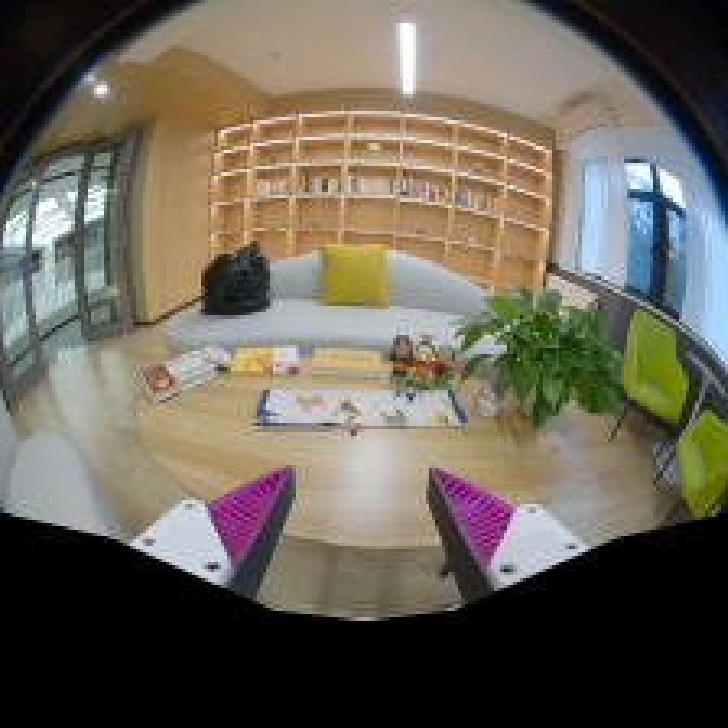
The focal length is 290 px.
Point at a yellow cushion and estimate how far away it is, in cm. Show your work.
Position in the image: (355, 277)
Opposite edges: (323, 276), (385, 276)
Apparent span = 385 - 323 = 62 px
Actual span ~ 35.9 cm
Depth = focal length * actual span / apparent span = 290 * 35.9 / 62 = 167.9 cm
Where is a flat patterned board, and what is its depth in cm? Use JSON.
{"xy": [359, 407], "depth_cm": 66.6}
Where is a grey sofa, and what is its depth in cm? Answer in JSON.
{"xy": [326, 310], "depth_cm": 150.8}
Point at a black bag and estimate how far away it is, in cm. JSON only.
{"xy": [235, 284], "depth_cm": 125.1}
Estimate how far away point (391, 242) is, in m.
2.888
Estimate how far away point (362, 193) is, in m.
2.631
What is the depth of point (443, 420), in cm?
64.6
